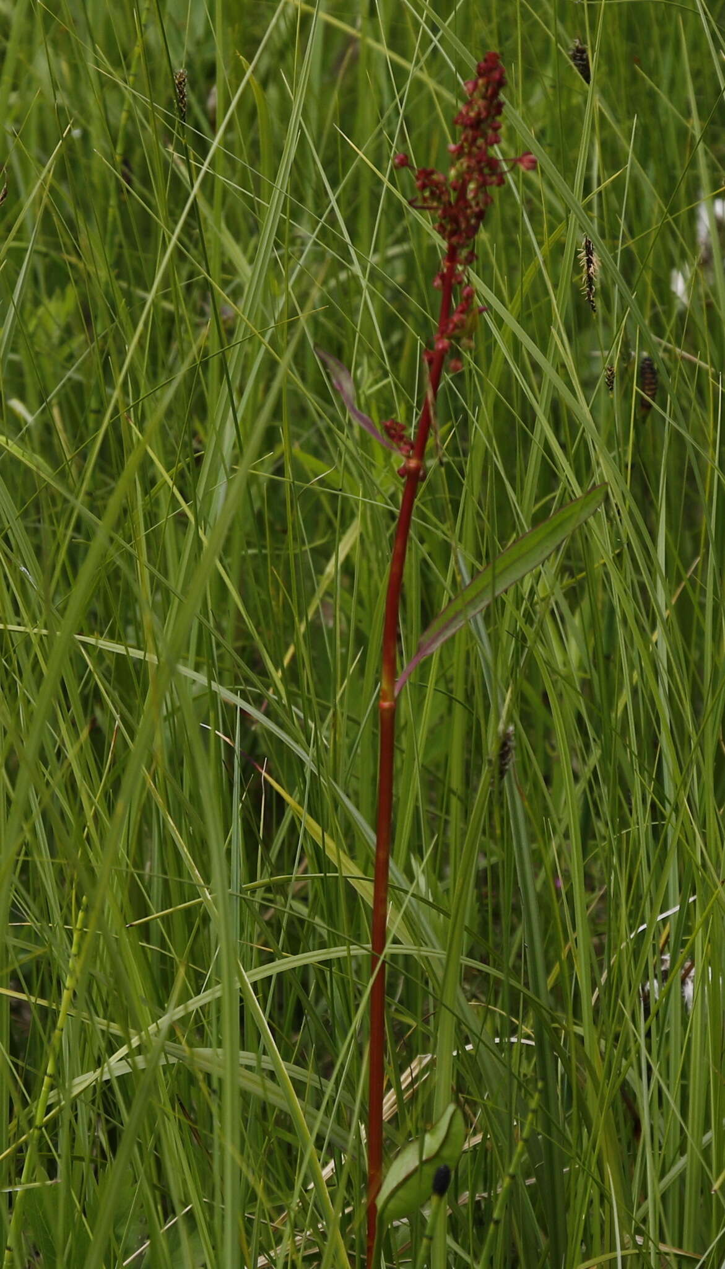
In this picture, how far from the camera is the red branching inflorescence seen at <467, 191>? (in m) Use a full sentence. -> In camera coordinates, the red branching inflorescence seen at <467, 191> has a depth of 0.377m.
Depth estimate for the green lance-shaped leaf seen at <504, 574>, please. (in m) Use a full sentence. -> The camera is separated from the green lance-shaped leaf seen at <504, 574> by 0.396m.
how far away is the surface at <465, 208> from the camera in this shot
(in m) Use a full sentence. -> The distance from the camera to the surface at <465, 208> comes out to 0.376m.
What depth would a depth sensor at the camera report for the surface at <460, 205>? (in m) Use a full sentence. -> The estimated depth of the surface at <460, 205> from the camera is 0.377m.
